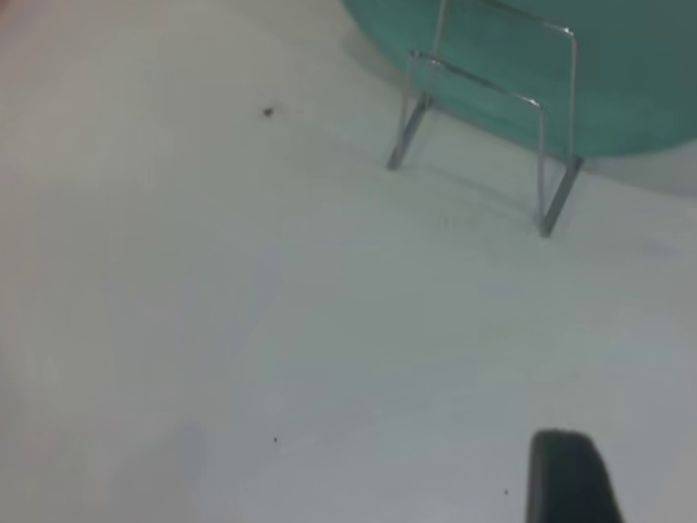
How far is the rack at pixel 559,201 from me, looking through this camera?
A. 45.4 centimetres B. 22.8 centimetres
A
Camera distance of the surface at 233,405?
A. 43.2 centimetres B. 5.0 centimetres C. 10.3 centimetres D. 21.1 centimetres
A
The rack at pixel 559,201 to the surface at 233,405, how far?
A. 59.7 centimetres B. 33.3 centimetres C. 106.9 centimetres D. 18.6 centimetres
D
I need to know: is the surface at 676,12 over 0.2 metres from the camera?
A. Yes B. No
A
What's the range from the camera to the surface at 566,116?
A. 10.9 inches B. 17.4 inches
B
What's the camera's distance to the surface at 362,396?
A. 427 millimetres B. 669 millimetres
A
